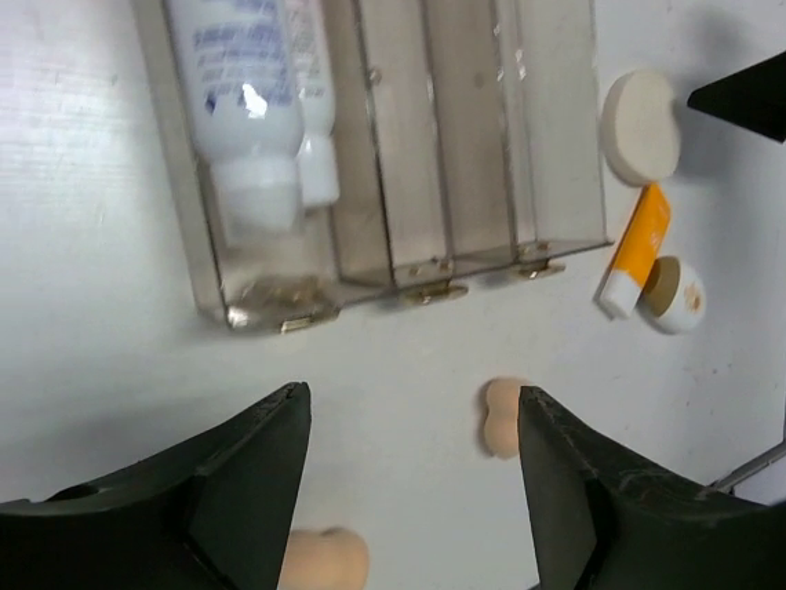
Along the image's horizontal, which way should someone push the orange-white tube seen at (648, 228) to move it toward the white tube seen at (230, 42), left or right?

Left

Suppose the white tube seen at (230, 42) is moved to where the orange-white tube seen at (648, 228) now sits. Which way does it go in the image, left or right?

Right

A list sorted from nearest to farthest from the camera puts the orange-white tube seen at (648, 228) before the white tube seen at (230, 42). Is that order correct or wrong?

Wrong

